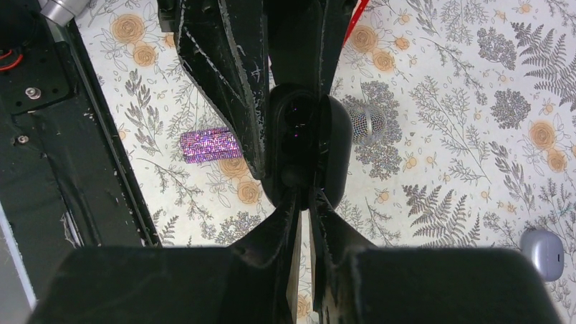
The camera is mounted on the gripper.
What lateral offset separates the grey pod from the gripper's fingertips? 0.297 m to the right
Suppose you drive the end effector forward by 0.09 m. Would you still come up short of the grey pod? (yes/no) No
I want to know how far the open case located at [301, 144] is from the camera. Around 0.149 m
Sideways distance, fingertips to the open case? 0.002 m to the left
